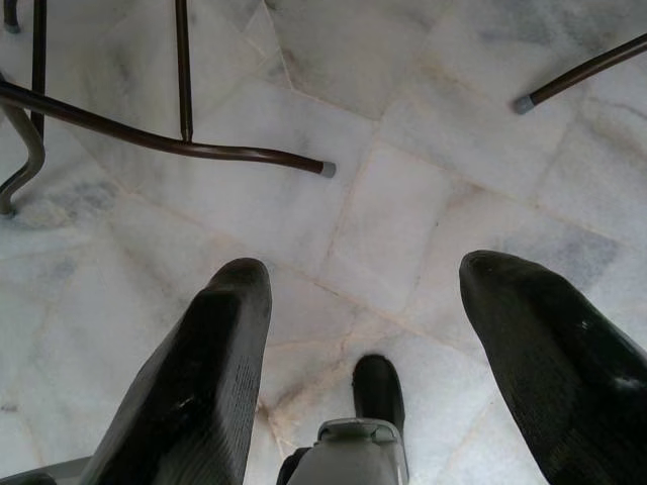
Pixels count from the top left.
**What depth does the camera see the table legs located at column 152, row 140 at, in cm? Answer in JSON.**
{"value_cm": 56.7}

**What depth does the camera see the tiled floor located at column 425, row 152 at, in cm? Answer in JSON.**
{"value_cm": 68.2}

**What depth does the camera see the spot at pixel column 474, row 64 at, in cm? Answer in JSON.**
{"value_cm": 69.6}

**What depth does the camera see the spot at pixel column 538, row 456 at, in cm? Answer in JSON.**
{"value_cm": 7.2}

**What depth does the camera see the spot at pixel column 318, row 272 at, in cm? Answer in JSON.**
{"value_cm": 67.1}

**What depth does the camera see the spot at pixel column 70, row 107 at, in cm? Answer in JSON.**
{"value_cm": 49.4}

